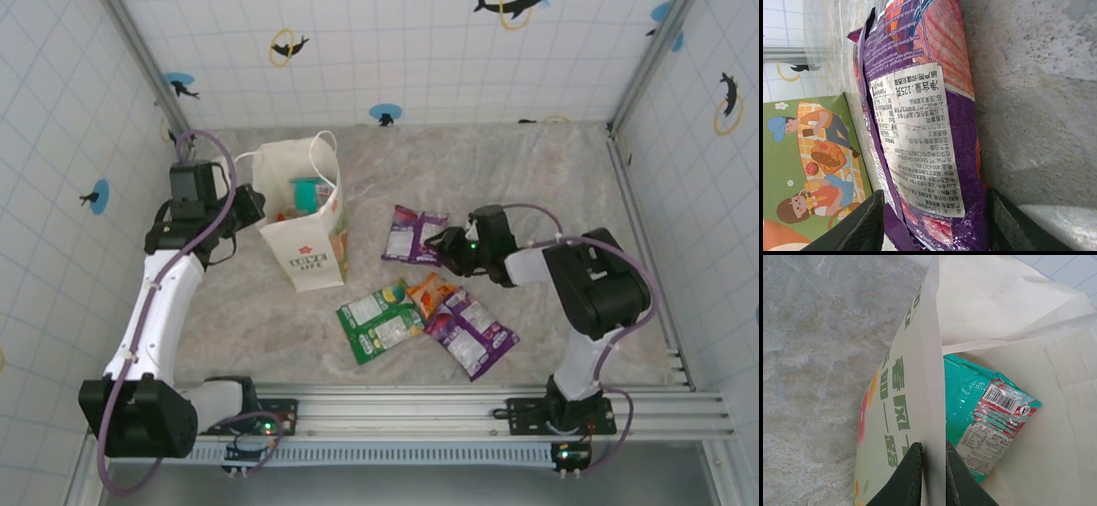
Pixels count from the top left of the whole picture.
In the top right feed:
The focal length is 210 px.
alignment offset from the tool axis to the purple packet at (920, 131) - left: 7 mm; up: 36 mm
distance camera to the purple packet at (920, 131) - 80 mm
